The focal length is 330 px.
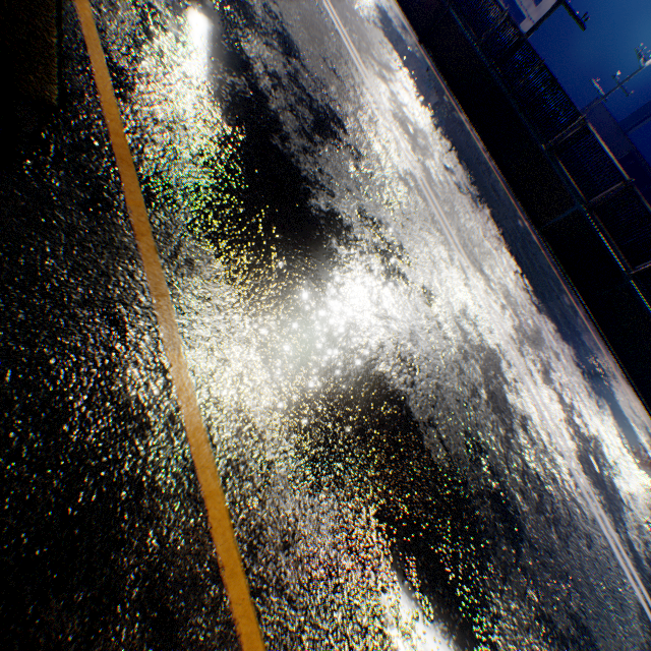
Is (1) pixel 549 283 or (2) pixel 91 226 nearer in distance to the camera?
(2) pixel 91 226

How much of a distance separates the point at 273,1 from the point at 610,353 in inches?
513

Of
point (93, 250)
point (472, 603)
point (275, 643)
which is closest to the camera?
point (275, 643)

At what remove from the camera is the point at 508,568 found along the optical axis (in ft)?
11.9

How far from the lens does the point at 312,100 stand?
5648mm

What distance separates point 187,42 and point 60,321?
167 inches

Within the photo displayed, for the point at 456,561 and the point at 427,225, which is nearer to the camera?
the point at 456,561

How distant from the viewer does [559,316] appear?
28.9 feet

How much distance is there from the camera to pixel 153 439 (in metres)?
2.18

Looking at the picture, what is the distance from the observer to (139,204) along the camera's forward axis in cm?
285

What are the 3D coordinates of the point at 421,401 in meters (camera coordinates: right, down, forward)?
(1.17, 0.92, 3.96)

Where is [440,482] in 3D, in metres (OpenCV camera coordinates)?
(1.27, 1.72, 3.57)

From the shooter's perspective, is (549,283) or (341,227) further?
(549,283)

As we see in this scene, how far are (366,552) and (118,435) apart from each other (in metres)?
2.15

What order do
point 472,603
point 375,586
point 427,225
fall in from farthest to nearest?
point 427,225, point 472,603, point 375,586

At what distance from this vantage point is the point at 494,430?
462cm

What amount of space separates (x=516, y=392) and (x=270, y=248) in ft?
15.5

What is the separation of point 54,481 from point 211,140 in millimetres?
3547

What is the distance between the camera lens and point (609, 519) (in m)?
5.54

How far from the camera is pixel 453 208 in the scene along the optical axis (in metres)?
7.50

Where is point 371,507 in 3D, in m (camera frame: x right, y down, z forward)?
(0.42, 1.64, 2.94)

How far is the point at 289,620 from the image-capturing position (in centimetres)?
220

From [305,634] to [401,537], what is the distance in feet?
3.74
